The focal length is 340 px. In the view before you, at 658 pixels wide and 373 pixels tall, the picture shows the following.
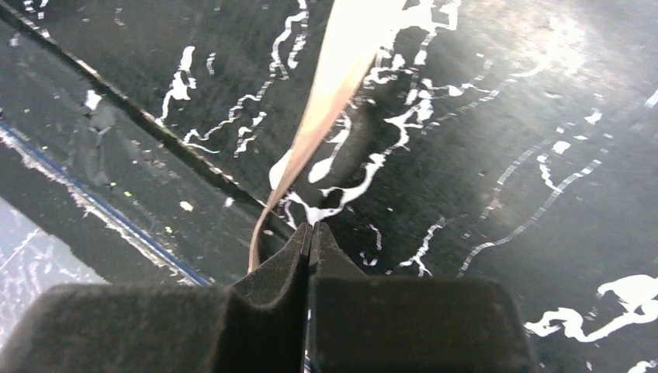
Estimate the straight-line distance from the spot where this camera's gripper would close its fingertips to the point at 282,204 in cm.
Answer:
2.7

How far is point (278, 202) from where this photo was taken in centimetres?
16.8

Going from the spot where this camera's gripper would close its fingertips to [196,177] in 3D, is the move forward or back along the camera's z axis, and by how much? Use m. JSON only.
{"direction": "forward", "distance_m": 0.030}

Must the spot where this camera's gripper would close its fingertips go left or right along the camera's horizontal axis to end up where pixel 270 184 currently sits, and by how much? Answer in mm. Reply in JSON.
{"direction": "left", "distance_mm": 21}

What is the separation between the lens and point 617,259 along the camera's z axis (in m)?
0.13

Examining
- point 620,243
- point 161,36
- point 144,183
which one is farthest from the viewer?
point 144,183

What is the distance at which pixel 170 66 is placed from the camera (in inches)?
6.24

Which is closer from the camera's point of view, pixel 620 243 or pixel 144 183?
pixel 620 243

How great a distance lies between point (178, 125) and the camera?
0.554 feet

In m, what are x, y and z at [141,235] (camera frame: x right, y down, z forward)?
(-0.115, 0.028, 0.205)

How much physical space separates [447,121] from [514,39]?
0.04 m

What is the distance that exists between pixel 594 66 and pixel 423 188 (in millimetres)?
73

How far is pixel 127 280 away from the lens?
22.2cm

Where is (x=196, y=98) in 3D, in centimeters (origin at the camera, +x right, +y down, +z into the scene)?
(-6.4, -4.4, 16.0)

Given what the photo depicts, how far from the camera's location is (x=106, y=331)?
3.1 centimetres

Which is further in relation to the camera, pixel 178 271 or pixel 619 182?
pixel 178 271

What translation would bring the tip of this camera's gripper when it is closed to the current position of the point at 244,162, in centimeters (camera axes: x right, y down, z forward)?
(-3.4, -3.1, 1.7)

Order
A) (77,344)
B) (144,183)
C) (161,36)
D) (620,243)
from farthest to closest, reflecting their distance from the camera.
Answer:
(144,183)
(161,36)
(620,243)
(77,344)

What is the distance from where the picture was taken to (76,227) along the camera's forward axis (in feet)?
0.71

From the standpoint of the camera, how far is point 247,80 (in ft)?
0.49

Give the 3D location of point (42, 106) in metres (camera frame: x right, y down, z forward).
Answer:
(-0.166, -0.048, 0.192)

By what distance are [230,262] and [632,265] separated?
18.8cm

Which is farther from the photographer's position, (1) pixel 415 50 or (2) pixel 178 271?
(2) pixel 178 271

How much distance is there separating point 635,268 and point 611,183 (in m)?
0.04

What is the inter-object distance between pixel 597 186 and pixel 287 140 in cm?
12.6

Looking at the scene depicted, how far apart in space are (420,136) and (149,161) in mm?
144

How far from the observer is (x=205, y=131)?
6.52 inches
